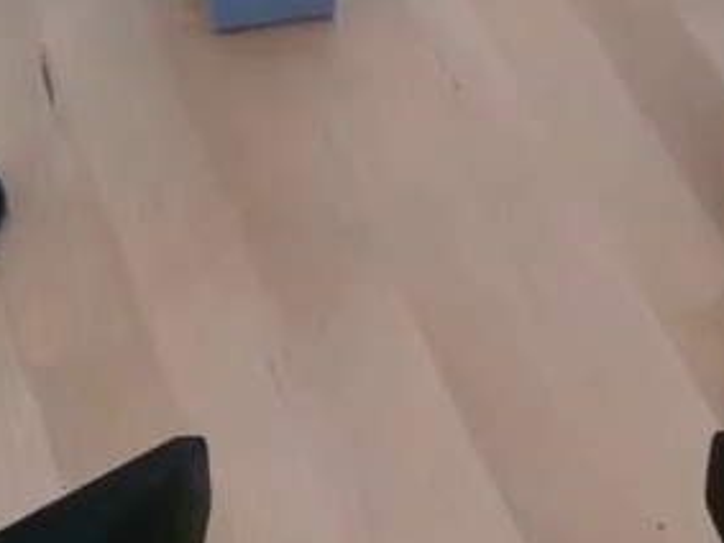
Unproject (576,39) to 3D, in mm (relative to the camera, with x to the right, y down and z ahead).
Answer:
(101, -108, 395)

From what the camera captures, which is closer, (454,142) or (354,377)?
(354,377)

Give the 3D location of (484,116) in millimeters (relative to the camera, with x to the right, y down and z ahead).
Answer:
(55, -68, 372)

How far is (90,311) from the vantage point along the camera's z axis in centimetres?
31.8

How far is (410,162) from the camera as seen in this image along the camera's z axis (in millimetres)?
358

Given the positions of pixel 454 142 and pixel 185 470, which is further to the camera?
pixel 454 142

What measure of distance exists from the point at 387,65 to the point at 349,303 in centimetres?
11.8

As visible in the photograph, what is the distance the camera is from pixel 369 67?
14.89 inches

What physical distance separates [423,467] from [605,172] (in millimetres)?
155

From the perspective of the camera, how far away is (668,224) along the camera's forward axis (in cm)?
35.4

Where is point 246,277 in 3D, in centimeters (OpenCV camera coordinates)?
(-4.5, 0.3, 32.9)

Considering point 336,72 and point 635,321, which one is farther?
point 336,72

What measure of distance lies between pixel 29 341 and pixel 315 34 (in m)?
0.183

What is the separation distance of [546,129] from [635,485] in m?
0.159

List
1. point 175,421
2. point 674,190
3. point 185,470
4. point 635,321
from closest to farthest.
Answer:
point 185,470
point 175,421
point 635,321
point 674,190

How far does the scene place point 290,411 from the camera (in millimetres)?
306

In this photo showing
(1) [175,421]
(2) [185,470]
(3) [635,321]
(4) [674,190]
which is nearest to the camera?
(2) [185,470]

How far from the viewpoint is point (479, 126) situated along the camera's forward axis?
0.369 meters

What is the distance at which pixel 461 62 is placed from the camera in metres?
0.384

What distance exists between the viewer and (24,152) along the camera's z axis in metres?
0.346

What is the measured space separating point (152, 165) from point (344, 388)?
123mm

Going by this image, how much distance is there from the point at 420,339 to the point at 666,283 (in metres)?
0.108

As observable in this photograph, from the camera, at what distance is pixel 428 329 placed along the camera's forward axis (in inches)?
12.79
